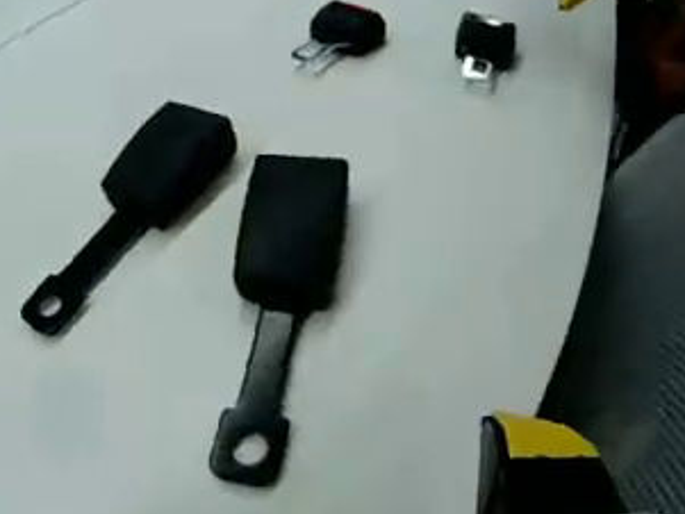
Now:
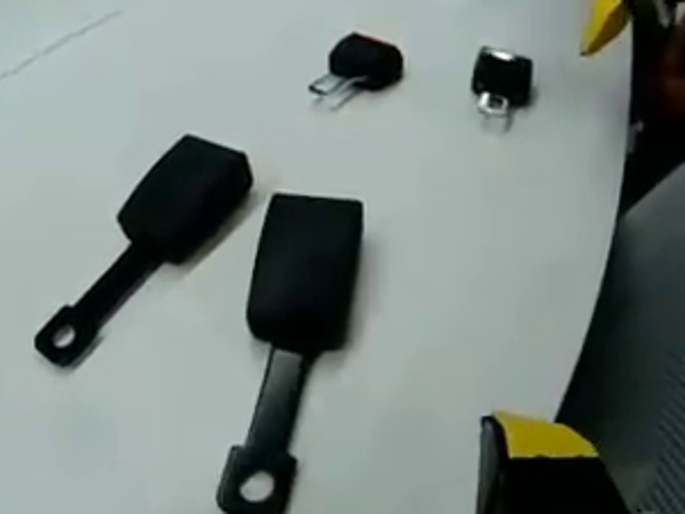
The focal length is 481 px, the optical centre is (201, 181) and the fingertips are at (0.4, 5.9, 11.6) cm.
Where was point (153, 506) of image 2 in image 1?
[144, 473]
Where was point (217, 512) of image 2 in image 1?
[210, 478]
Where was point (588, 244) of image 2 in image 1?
[575, 205]
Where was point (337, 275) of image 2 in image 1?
[323, 235]
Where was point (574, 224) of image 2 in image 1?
[559, 186]
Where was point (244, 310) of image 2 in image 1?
[231, 272]
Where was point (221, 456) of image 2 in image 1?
[213, 419]
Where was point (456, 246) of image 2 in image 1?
[443, 207]
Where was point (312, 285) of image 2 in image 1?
[299, 246]
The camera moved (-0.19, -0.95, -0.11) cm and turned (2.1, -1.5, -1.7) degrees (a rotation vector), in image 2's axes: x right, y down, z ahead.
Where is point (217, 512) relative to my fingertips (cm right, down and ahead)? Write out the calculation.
In image 1: (210, 478)
Lens distortion: too large to triangulate
Depth ~ 15.7 cm
Right of the camera ~ 0.6 cm
Down from the camera ~ 13.0 cm
Offset = (right, down, depth) - fingertips = (0.6, 13.0, 15.7) - (0.4, 5.9, 11.6) = (0.2, 7.1, 4.1) cm
Would closing now pinch that exact spot? no
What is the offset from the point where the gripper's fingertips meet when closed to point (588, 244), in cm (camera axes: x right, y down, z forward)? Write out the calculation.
In image 1: (575, 205)
Lens distortion: too large to triangulate
Depth ~ 20.4 cm
Right of the camera ~ 21.7 cm
Down from the camera ~ 3.5 cm
Offset = (right, down, depth) - fingertips = (21.7, 3.5, 20.4) - (0.4, 5.9, 11.6) = (21.3, -2.4, 8.8) cm
Would closing now pinch that exact spot? no
